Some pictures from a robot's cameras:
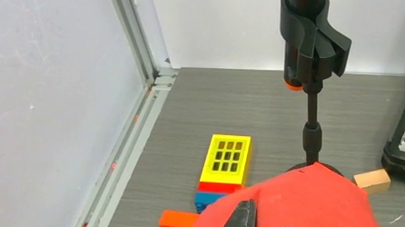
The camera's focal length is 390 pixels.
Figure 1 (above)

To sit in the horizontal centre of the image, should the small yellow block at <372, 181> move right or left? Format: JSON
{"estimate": "left"}

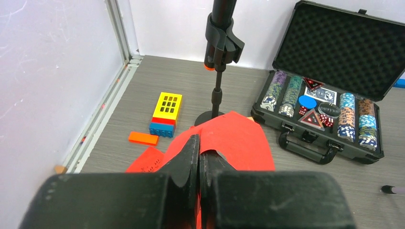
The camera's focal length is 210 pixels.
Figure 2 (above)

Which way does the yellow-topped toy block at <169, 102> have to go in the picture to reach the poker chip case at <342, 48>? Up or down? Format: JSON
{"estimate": "up"}

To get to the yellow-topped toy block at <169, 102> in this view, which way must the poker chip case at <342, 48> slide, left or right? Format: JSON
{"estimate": "left"}

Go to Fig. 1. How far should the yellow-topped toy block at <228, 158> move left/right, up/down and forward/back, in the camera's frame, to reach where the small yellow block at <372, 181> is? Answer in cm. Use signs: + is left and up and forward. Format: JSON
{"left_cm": -21.7, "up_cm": -3.4, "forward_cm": -3.8}

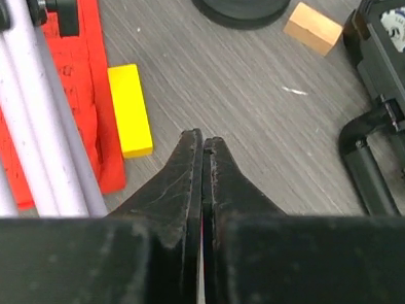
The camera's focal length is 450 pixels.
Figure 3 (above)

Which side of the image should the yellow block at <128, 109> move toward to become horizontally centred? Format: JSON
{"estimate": "right"}

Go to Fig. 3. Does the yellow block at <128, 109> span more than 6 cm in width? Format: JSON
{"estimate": false}

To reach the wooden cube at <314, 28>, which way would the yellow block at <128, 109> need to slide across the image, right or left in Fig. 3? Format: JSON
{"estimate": "right"}

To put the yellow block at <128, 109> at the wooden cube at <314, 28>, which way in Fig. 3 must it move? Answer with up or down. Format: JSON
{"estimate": "up"}

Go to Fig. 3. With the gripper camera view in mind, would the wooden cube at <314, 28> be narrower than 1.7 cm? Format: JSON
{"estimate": false}

